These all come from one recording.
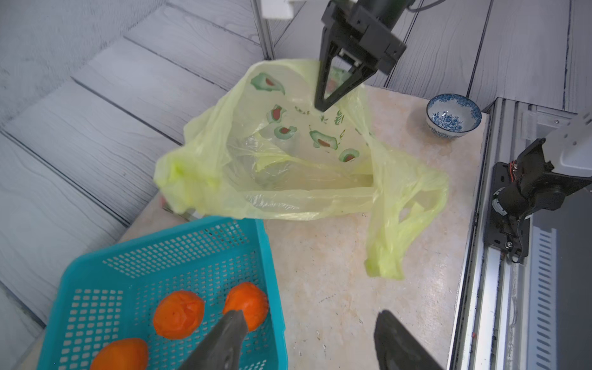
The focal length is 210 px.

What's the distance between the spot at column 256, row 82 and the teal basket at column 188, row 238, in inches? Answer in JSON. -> {"result_in": 11.0}
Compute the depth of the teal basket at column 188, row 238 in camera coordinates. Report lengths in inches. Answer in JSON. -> {"result_in": 15.3}
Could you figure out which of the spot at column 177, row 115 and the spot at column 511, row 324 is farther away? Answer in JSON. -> {"result": "spot at column 177, row 115"}
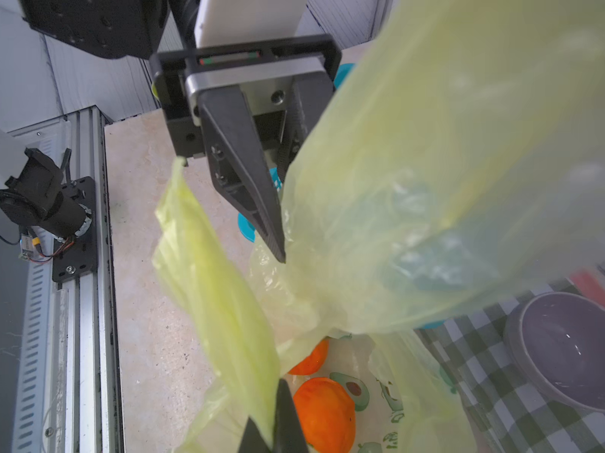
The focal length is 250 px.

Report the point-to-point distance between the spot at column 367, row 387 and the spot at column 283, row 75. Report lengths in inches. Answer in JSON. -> {"result_in": 13.5}
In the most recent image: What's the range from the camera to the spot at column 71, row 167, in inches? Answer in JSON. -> {"result_in": 19.1}
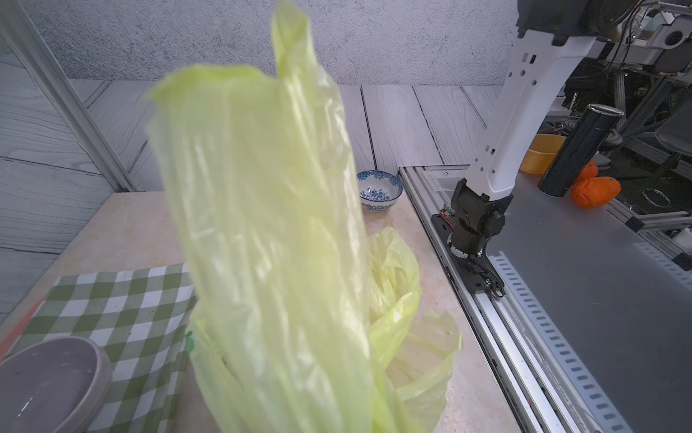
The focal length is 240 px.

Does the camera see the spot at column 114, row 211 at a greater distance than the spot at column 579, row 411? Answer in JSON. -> {"result": true}
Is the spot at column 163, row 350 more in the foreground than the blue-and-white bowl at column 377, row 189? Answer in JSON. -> {"result": true}
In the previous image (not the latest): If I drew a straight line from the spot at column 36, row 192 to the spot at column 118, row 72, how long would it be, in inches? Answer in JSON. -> {"result_in": 13.6}
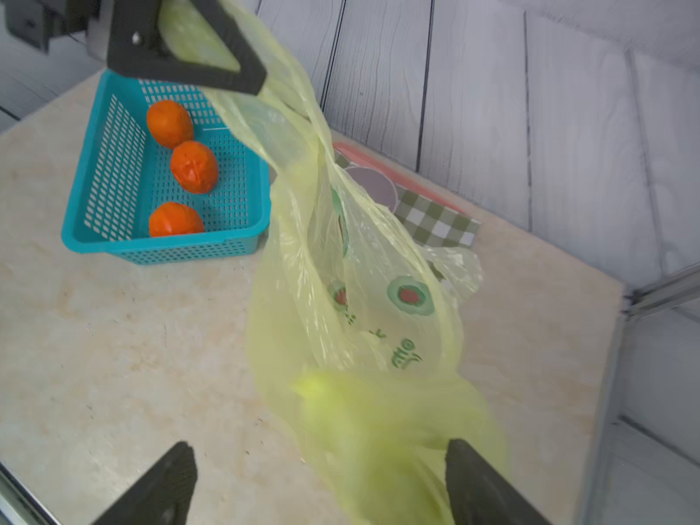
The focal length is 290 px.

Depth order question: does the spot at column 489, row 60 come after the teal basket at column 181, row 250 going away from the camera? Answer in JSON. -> {"result": true}
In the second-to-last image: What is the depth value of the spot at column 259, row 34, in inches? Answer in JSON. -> {"result_in": 18.9}
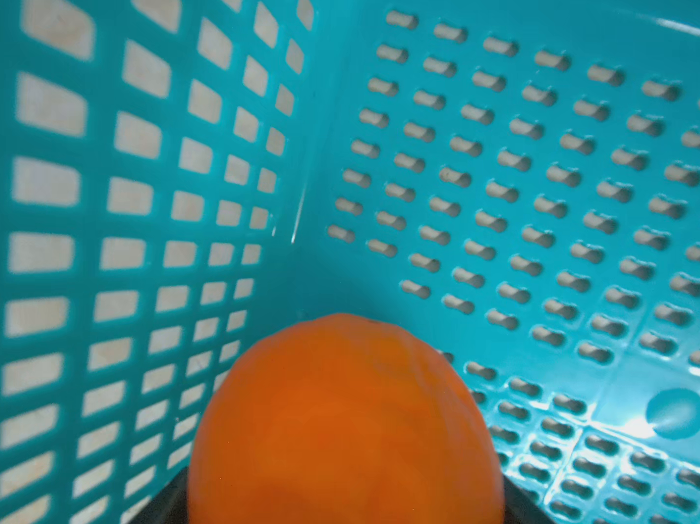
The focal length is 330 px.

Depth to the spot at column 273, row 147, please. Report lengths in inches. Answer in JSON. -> {"result_in": 3.7}
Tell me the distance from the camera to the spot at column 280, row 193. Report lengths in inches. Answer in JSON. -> {"result_in": 4.0}
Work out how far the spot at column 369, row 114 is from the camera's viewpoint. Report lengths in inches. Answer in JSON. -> {"result_in": 4.2}
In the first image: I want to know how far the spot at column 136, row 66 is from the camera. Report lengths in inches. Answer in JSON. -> {"result_in": 19.2}
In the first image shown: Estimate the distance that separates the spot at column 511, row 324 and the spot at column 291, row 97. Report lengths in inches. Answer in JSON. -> {"result_in": 19.8}
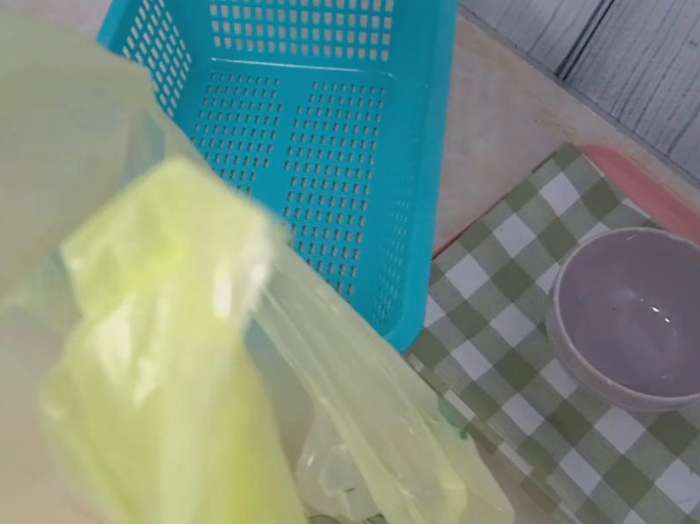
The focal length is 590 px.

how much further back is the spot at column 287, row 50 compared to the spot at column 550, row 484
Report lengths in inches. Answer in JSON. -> {"result_in": 7.5}
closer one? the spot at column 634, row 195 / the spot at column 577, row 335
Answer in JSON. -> {"result": "spot at column 577, row 335"}
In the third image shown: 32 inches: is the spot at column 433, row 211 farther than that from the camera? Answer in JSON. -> {"result": false}
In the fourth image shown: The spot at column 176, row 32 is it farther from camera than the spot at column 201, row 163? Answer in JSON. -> {"result": false}
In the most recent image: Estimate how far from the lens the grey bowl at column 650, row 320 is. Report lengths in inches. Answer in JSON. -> {"result_in": 16.4}
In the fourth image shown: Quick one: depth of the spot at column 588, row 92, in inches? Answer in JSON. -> {"result_in": 16.5}
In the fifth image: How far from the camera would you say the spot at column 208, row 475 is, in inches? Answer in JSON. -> {"result_in": 2.4}
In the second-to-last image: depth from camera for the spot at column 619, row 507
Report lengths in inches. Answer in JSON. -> {"result_in": 4.5}
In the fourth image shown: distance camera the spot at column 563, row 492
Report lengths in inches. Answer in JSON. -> {"result_in": 14.8}
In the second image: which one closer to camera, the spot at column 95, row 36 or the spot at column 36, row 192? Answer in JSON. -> {"result": "spot at column 95, row 36"}
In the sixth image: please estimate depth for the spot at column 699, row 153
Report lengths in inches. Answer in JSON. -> {"result_in": 19.8}
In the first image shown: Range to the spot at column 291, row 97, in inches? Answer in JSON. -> {"result_in": 11.8}
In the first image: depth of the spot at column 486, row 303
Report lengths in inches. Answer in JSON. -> {"result_in": 14.2}
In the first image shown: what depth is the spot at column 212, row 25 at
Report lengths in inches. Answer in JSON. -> {"result_in": 23.6}
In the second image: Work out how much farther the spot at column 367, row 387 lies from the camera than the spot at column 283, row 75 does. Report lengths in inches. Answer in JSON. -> {"result_in": 8.1}
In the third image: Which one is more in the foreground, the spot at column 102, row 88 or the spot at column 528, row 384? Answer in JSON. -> {"result": "spot at column 528, row 384"}
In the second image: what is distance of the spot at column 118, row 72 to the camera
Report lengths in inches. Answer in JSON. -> {"result_in": 20.8}
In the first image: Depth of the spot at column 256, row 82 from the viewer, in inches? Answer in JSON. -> {"result_in": 11.1}
